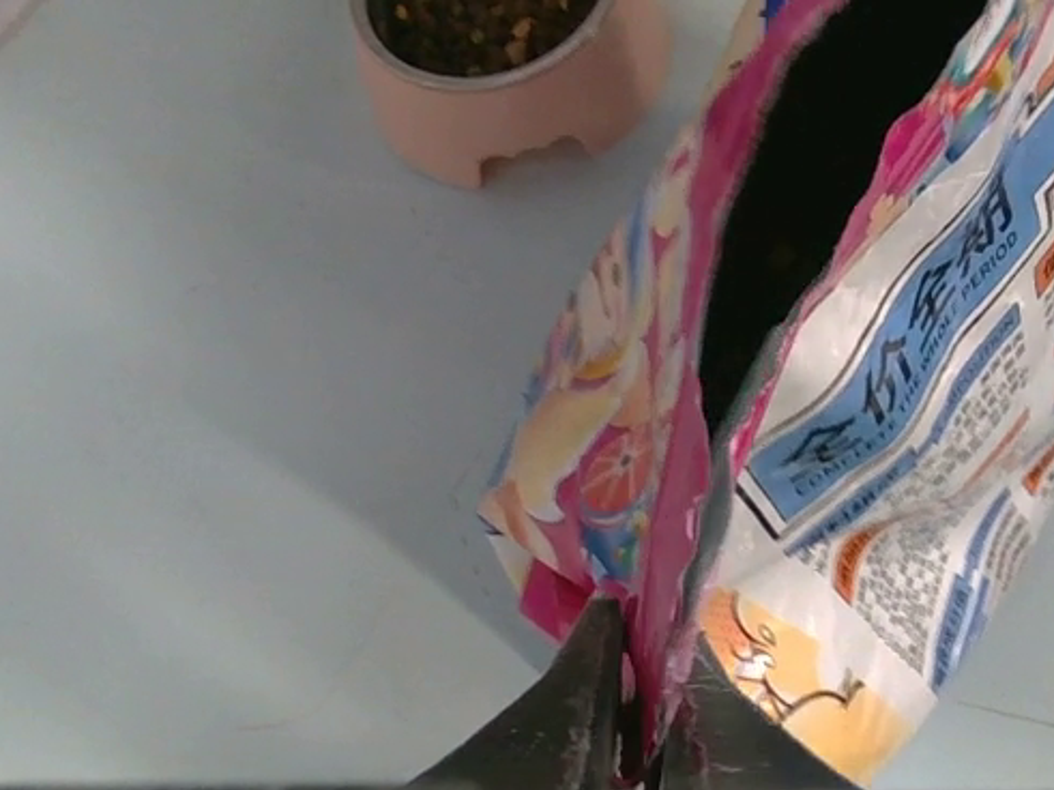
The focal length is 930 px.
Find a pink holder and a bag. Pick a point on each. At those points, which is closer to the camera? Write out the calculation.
Pink holder: pixel (462, 123), depth ≈ 43.6 cm
Bag: pixel (810, 413), depth ≈ 16.5 cm
Compare the depths: 16.5 < 43.6
Closer to the camera: bag
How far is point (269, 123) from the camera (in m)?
0.495
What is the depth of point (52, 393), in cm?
46.7
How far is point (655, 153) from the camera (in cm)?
46.2
